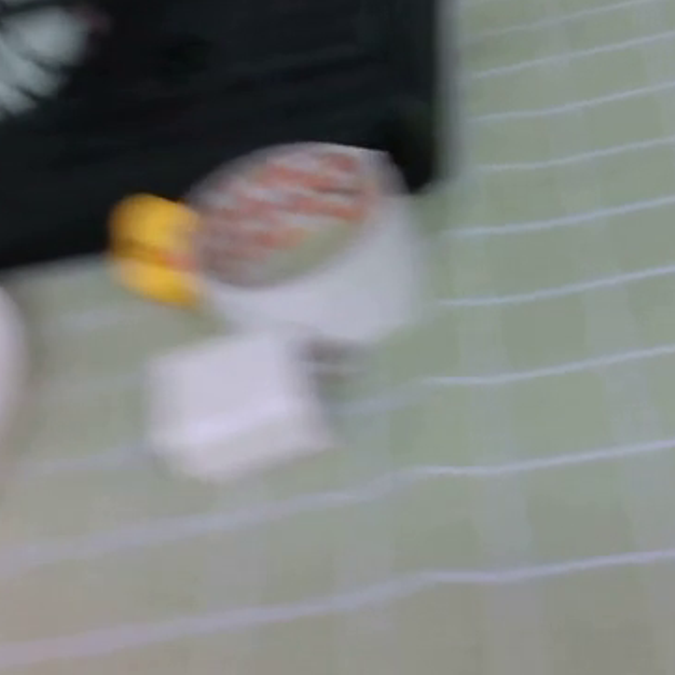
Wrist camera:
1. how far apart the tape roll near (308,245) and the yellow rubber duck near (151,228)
Approx. 6.7 cm
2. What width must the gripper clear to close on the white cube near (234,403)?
Approx. 5.1 cm
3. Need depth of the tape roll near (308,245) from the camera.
Approx. 48.9 cm
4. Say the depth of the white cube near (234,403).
Approx. 40.2 cm
